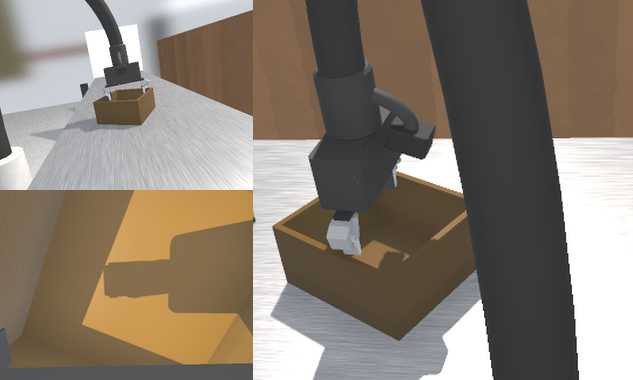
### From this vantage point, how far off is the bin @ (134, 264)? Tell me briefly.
Estimated at 0.150 metres.

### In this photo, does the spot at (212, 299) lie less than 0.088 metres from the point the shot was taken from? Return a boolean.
false

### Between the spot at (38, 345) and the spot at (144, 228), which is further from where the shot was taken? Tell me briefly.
The spot at (38, 345).

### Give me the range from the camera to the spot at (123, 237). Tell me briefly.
0.145 metres from the camera.

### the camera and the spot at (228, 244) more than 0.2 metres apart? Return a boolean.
false

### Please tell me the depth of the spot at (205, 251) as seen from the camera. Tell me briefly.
Looks like 0.144 metres.

